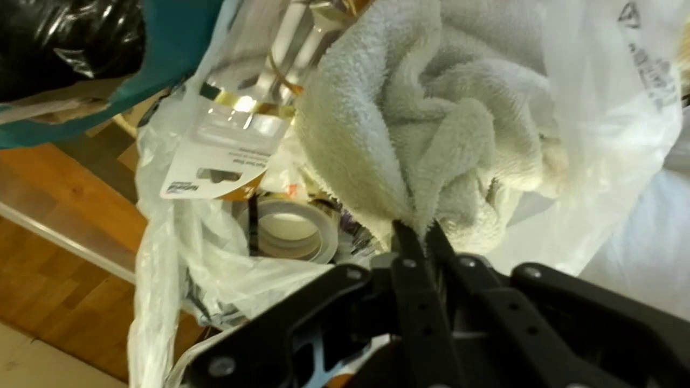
tape roll (x, y): column 291, row 232
the fluffy cloth near column 356, row 124 distance from viewpoint: 0.148 m.
